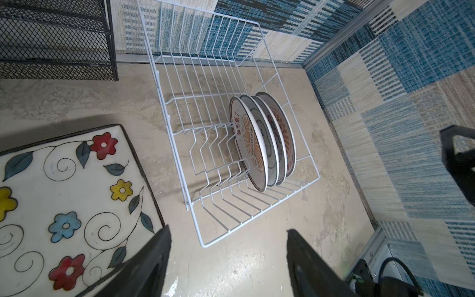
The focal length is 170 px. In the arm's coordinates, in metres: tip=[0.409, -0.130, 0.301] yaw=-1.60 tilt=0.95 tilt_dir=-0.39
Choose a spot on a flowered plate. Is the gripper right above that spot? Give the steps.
Flowered plate: at (80, 212)
Going straight down, the gripper lands at: (162, 224)
Error right in the picture ≈ -0.128 m
Error up in the picture ≈ 0.019 m
Picture right, in the arm's axes = (cos(yaw), sin(yaw)) = (cos(-1.60), sin(-1.60)) = (-0.029, -1.000)
Picture up, in the arm's axes = (-sin(yaw), cos(yaw)) = (1.000, -0.029)
Move = error right · picture right + error up · picture up = -0.128 · (-0.029, -1.000) + 0.019 · (1.000, -0.029) = (0.023, 0.127) m
Target = tip + move = (0.409, -0.130) + (0.023, 0.127) = (0.432, -0.003) m
Length of the move = √(0.023² + 0.127²) = 0.129 m
Lined up (within 0.02 m)? 0.129 ≥ 0.02, so no
